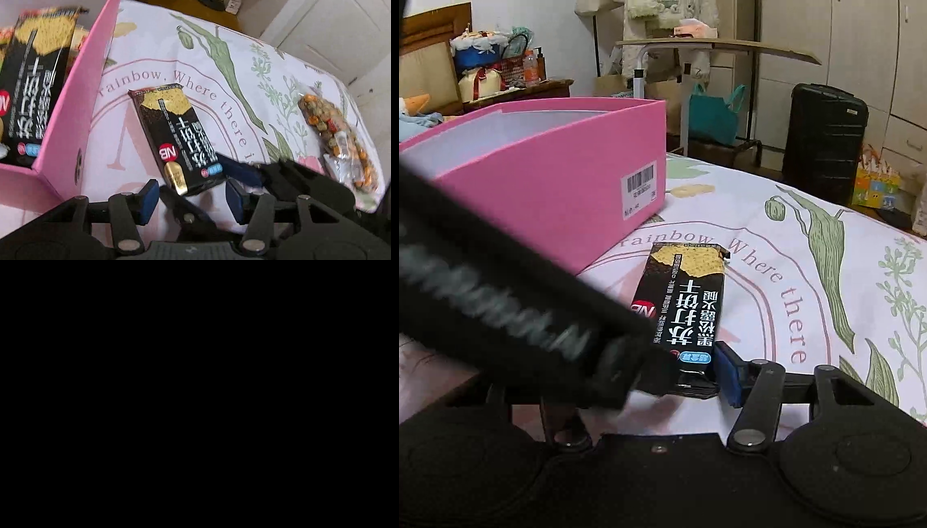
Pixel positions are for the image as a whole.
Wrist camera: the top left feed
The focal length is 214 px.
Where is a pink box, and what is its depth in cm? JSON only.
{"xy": [73, 118], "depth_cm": 9.3}
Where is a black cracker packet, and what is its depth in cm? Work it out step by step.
Pixel: (172, 136)
Edge pixels: (151, 150), (201, 123)
Apparent span = sqrt((201 - 151)**2 + (150 - 123)**2) = 57 px
Real span ~ 5.4 cm
Depth = focal length * real span / apparent span = 214 * 5.4 / 57 = 20.3 cm
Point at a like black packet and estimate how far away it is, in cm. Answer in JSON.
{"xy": [32, 87], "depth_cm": 10.1}
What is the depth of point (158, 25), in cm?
29.1
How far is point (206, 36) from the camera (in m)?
0.316
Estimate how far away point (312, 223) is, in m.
0.066
